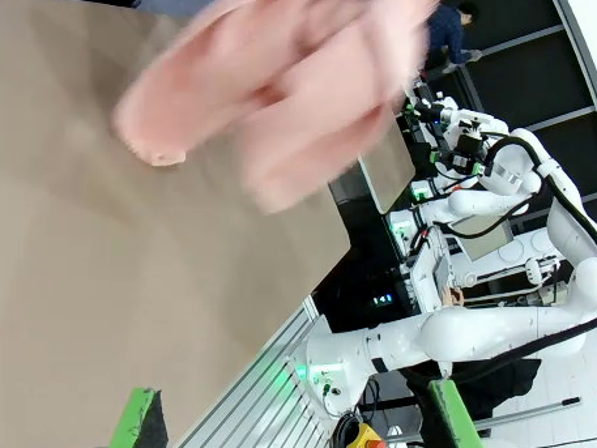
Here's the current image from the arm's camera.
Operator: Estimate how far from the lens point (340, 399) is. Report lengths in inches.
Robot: 41.8
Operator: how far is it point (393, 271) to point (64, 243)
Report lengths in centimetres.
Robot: 175.4
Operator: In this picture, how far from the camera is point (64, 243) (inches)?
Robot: 18.3
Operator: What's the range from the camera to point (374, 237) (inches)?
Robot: 83.1
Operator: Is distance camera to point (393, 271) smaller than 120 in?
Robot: yep
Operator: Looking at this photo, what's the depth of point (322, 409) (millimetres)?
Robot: 1051
